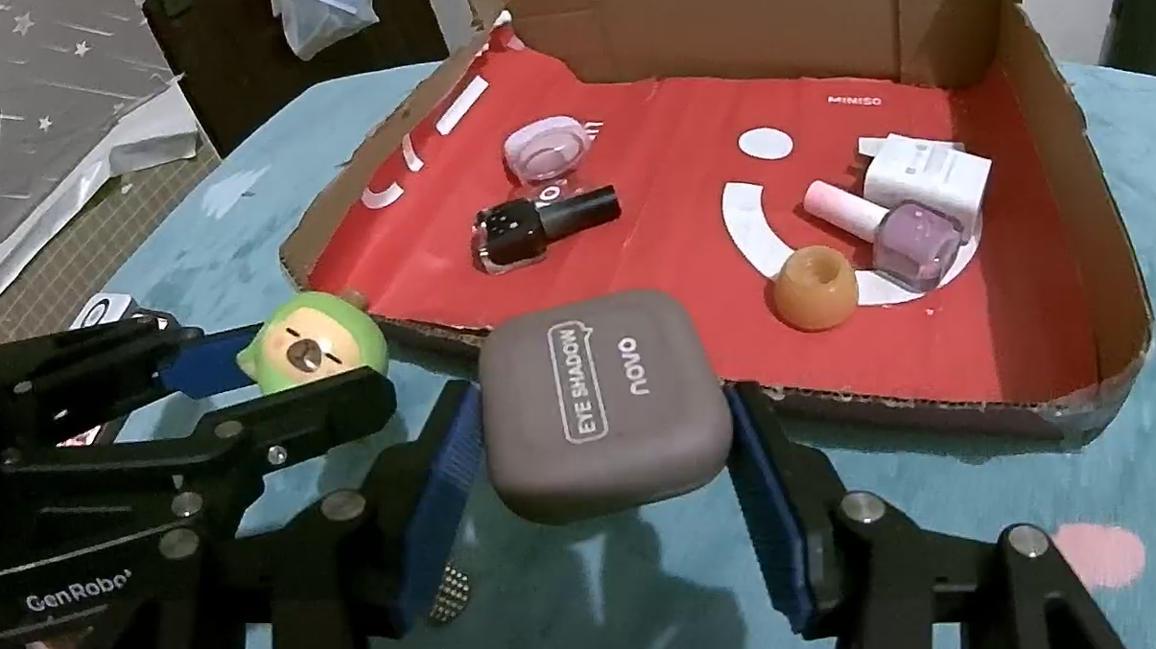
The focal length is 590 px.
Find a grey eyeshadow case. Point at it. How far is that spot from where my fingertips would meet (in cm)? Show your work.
Where the fingertips would meet: pixel (605, 407), depth ≈ 12.9 cm
Grey eyeshadow case: pixel (606, 412), depth ≈ 10.8 cm
Forward = object depth − fingertip depth = 10.8 − 12.9 = -2.1 cm
Right of the fingertips ≈ 0.0 cm
Down from the fingertips ≈ -0.5 cm
Distance = √(forward² + right² + down²) = √((-2.1)² + 0.0² + (-0.5)²) = 2.2 cm
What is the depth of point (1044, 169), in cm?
22.3
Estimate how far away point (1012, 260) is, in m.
0.222
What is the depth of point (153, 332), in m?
0.154
